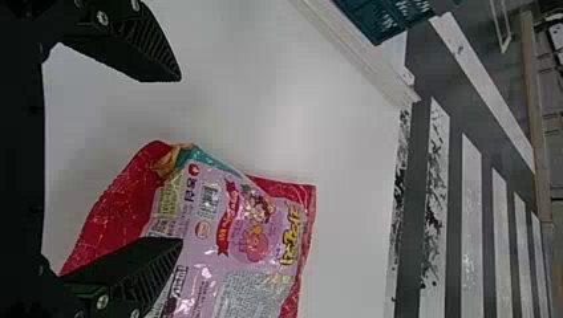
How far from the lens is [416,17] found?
50.6 centimetres

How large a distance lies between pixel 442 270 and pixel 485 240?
1133mm

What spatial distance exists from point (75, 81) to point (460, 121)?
3.433m

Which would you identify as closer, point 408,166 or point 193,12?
point 193,12

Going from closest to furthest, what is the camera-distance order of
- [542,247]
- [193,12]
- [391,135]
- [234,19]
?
[193,12]
[234,19]
[391,135]
[542,247]

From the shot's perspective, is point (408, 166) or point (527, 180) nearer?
point (408, 166)

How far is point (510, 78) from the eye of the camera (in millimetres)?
4937

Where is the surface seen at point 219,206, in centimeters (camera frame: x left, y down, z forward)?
(5.6, 4.1, 24.3)

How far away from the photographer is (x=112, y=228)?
0.710ft

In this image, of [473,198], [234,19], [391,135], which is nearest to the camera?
[234,19]

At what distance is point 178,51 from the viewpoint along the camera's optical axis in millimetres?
305

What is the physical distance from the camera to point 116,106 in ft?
0.851

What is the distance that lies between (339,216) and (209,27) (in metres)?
0.313

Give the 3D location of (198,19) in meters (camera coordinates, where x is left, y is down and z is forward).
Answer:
(0.100, -0.159, 0.327)

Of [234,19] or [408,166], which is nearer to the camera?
[234,19]

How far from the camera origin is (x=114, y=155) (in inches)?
9.97

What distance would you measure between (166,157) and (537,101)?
24.185 ft

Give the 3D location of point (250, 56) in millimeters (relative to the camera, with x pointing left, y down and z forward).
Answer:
(46, -131, 369)

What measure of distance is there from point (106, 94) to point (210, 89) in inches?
4.10

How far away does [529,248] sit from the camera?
4184mm

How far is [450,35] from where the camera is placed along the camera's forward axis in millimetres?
3227

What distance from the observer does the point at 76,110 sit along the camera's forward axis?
9.38 inches

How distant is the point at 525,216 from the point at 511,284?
1.386m
